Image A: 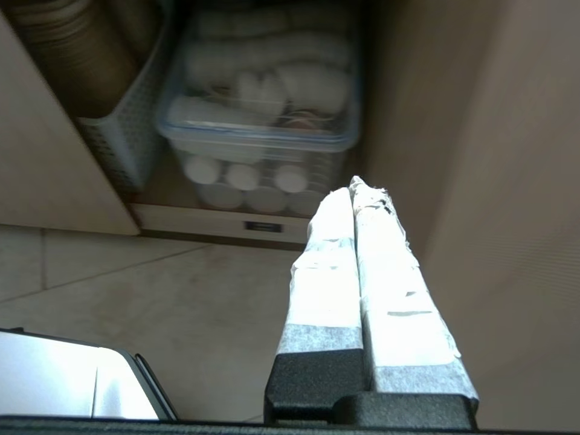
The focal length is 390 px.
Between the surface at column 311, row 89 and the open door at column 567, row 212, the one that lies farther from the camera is the surface at column 311, row 89.
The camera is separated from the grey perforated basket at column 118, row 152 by 66 cm.
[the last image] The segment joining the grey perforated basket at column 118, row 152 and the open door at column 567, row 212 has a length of 65 cm.
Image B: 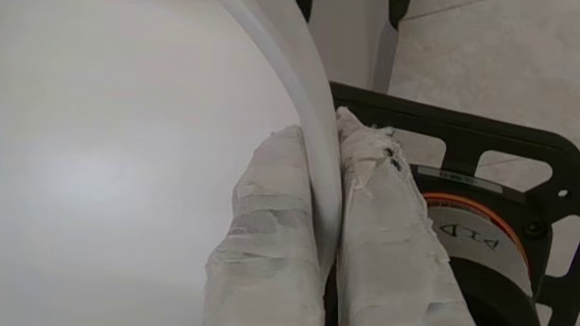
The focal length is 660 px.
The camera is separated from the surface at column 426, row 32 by 119 cm.
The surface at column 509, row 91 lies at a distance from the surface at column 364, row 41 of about 40 cm.
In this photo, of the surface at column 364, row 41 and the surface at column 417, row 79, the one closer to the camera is the surface at column 364, row 41.
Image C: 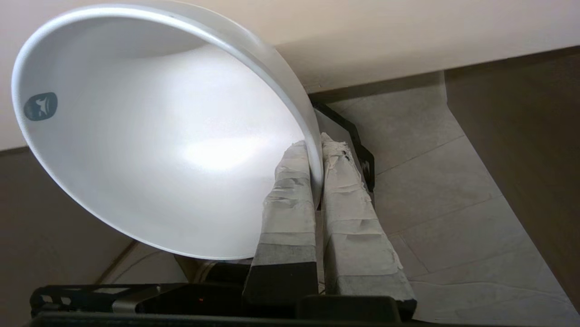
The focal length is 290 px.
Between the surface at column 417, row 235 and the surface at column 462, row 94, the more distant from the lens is the surface at column 417, row 235.
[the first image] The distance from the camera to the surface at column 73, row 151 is 54 cm.
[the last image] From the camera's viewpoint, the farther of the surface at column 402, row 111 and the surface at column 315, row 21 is the surface at column 402, row 111.
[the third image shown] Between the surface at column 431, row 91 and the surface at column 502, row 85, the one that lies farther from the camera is the surface at column 431, row 91.
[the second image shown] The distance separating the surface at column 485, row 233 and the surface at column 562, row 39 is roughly 97 cm.
